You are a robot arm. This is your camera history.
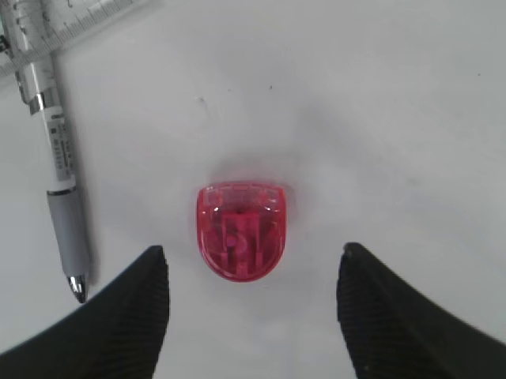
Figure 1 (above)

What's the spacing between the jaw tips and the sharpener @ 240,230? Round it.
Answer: 4 centimetres.
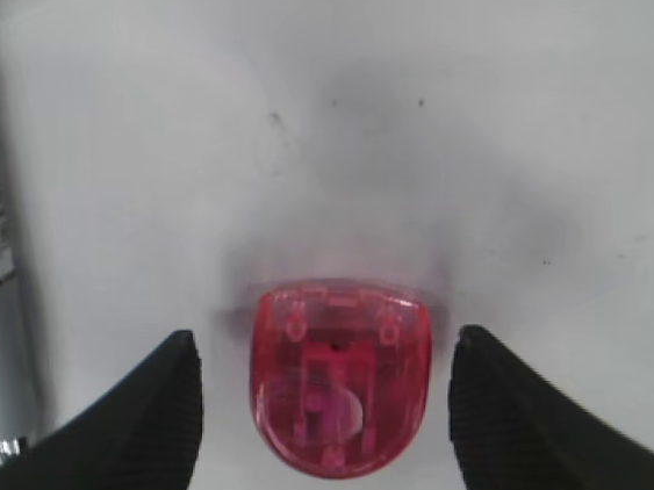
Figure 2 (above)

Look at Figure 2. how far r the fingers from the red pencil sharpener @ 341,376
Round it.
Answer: 1 centimetre.
